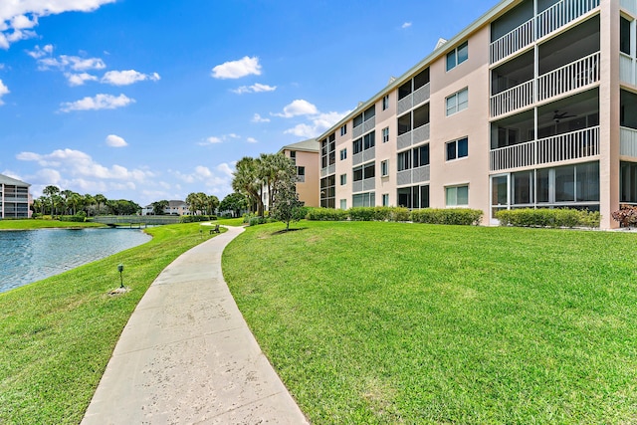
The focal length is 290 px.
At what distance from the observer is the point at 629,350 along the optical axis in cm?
336

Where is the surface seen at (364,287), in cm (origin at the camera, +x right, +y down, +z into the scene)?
(101, 162, 621)

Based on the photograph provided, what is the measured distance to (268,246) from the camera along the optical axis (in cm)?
1267

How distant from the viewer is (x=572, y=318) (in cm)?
410

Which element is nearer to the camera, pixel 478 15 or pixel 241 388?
pixel 241 388

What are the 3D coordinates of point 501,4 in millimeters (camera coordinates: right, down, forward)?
(8881, -10116, 13898)

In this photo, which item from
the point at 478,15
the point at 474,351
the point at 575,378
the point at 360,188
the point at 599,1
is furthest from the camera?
the point at 360,188

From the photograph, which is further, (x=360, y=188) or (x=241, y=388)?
(x=360, y=188)

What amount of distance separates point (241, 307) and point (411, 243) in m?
5.74

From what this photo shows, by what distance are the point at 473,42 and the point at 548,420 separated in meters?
18.8

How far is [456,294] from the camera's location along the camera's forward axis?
17.4 ft

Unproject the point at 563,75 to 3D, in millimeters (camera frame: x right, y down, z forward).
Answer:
(10415, -5831, 12133)

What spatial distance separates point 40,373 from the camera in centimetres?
379

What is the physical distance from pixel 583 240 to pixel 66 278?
17423 millimetres

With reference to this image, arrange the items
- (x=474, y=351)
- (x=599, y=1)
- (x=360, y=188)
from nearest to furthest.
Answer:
(x=474, y=351) < (x=599, y=1) < (x=360, y=188)

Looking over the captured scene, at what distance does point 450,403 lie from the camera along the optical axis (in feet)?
9.32

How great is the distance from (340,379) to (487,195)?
579 inches

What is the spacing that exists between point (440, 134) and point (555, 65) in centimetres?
614

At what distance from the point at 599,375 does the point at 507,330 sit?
3.38ft

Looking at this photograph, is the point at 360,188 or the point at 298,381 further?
the point at 360,188

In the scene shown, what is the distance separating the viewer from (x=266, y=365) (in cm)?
381

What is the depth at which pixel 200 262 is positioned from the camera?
1141 centimetres

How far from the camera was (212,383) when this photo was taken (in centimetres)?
346
